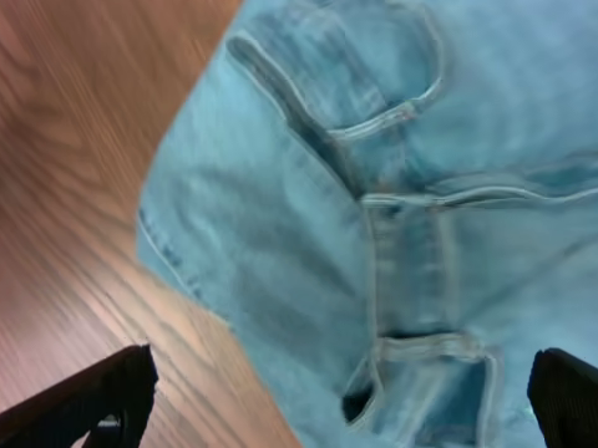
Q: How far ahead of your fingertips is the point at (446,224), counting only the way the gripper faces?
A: about 0.178 meters
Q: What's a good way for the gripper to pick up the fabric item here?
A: Pinch a raised fold or seam.
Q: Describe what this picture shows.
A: A crumpled piece of light blue fabric with stitched seams lies on a brown wood-grain surface, with dark gripper tips at the lower left and right edges.
